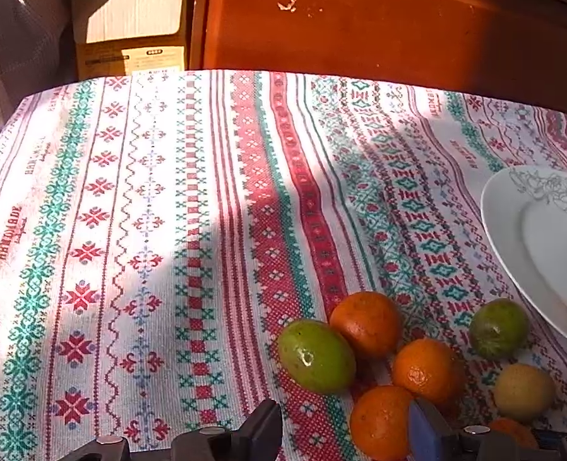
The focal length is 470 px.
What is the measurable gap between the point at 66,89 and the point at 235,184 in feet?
0.559

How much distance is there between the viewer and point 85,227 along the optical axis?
24.2cm

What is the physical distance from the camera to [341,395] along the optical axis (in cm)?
18.9

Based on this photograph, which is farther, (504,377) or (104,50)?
(104,50)

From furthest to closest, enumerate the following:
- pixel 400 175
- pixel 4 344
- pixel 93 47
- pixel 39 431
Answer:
pixel 93 47 > pixel 400 175 > pixel 4 344 > pixel 39 431

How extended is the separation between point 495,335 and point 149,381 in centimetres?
15.5

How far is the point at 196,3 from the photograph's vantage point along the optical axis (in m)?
0.353

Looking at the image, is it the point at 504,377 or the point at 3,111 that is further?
the point at 3,111

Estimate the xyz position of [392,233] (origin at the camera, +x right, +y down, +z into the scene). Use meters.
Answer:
(0.062, 0.001, 0.265)

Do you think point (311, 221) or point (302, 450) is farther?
point (311, 221)

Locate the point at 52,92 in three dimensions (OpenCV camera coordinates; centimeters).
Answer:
(-18.3, -11.2, 33.0)

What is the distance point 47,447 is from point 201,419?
0.065 meters

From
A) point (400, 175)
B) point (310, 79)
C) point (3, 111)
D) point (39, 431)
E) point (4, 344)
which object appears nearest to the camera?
point (39, 431)

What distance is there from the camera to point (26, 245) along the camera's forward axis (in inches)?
8.95

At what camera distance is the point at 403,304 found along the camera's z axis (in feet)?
0.763

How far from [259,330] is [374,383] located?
2.23 inches

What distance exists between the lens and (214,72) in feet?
1.154

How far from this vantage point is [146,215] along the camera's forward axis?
255mm

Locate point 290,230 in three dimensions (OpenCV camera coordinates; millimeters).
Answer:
(4, 0, 261)

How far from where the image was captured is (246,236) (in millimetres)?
249

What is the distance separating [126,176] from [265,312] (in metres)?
0.130

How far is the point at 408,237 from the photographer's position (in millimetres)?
269

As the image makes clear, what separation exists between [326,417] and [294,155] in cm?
18.1
